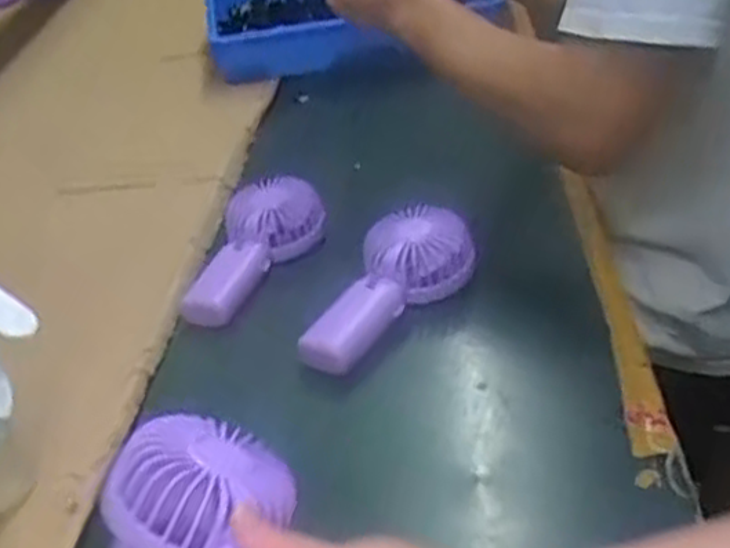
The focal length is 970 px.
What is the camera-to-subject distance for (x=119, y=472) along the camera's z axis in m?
0.444

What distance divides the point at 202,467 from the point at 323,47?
0.775m

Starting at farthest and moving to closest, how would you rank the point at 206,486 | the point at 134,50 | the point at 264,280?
the point at 134,50 → the point at 264,280 → the point at 206,486

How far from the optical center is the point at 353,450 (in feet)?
2.084

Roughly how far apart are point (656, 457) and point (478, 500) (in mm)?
109

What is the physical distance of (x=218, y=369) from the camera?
737 mm

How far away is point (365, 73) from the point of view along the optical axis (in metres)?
1.145

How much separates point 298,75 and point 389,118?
0.394 feet

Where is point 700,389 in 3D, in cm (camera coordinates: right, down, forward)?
(29.8, 10.3, 87.4)

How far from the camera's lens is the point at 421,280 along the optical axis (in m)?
0.753

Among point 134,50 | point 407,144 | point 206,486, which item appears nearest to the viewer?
point 206,486

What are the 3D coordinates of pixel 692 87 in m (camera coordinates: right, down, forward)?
(0.230, -0.131, 0.689)

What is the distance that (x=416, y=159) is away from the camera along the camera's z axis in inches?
46.61

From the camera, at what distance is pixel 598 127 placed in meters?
0.739

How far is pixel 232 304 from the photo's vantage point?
0.777 meters

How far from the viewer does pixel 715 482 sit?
0.951 meters

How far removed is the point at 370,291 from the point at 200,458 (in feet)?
1.027

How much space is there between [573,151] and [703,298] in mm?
169

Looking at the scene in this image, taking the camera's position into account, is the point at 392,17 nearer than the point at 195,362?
No

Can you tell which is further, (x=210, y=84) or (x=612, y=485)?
(x=210, y=84)

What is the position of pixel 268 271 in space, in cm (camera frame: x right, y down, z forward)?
(-8.2, -0.2, 81.8)

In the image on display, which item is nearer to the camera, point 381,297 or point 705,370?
point 381,297

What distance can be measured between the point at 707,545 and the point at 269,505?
0.186 meters
